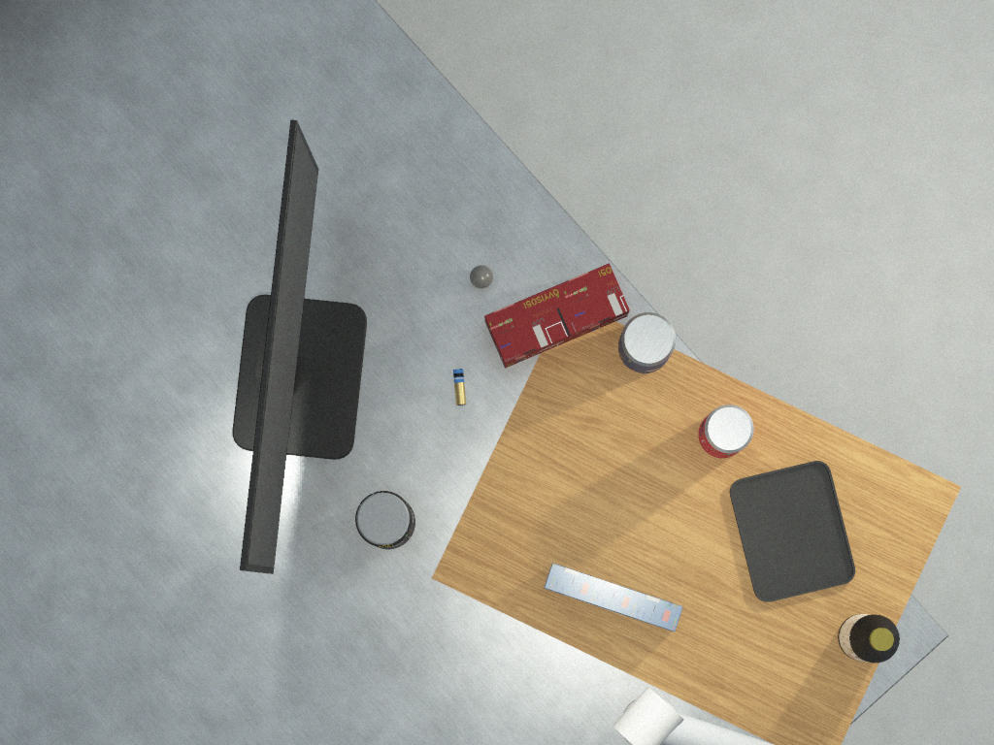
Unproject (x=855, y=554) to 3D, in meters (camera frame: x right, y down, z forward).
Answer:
(0.497, 0.252, 3.417)

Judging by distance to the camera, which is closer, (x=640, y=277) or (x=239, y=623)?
(x=239, y=623)

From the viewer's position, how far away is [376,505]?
3.277m

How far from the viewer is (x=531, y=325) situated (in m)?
3.373

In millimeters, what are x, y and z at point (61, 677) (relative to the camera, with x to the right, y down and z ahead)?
(-602, 422, 3409)

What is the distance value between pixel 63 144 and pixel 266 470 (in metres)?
0.679

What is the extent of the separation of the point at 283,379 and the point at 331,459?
0.278 metres

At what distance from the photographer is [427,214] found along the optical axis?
3.466 meters

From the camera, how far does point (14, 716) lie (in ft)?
11.168

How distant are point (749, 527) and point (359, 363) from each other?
0.588 metres

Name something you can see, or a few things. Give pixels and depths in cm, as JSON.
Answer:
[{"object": "tray", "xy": [792, 531], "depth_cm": 341.7}, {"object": "monitor", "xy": [293, 367], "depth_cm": 329.1}]

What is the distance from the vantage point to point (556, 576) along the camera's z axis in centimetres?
337.3

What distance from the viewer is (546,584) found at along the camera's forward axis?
3372 mm

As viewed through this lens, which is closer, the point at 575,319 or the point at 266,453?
the point at 266,453

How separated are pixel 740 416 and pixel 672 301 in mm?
908

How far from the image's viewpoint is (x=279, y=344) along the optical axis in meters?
3.076

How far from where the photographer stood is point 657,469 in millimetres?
3429

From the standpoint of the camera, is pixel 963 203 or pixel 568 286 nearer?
pixel 568 286
